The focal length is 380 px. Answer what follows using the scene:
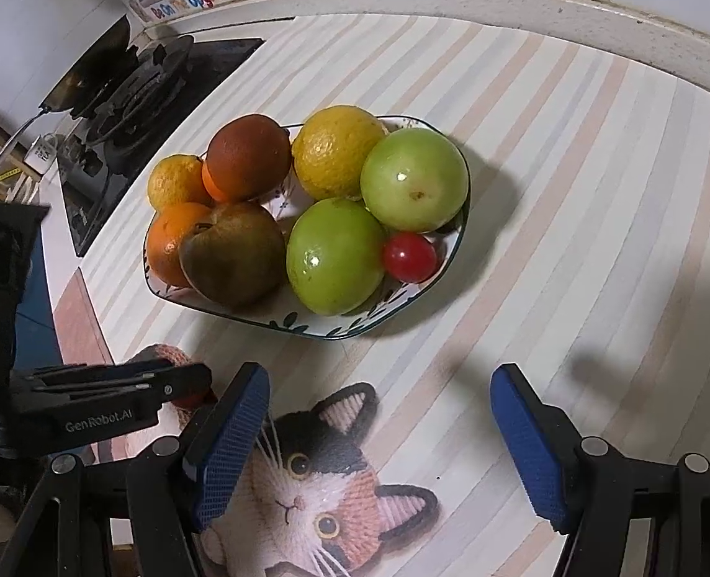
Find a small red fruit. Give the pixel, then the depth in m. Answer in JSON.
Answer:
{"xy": [409, 255], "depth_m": 0.182}

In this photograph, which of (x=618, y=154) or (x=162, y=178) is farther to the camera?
(x=162, y=178)

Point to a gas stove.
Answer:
[133,108]

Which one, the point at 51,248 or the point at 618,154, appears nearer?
the point at 618,154

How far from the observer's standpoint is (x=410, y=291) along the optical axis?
0.627 feet

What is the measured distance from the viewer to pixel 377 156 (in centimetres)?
18.2

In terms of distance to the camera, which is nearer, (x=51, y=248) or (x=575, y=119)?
(x=575, y=119)

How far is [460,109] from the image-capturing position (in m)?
0.26

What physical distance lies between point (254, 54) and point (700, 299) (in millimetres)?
559

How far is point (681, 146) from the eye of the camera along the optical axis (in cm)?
17.5

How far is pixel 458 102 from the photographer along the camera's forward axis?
0.869 feet

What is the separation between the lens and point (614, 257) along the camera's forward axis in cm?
17.6

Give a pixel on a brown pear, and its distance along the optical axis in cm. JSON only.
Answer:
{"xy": [232, 251], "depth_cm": 20.5}

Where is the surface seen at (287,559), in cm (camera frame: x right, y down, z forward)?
(-4.2, 16.0, 18.2)

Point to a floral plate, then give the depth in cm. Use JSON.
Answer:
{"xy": [362, 320], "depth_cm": 19.8}

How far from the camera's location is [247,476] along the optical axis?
21.4 cm

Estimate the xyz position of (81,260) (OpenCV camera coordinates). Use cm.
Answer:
(-37.4, -3.2, 42.6)

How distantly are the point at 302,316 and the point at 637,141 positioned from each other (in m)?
0.25

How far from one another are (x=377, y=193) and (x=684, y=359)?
0.18 metres

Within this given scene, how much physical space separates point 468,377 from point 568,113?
0.20 m

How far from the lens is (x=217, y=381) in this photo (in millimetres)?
251
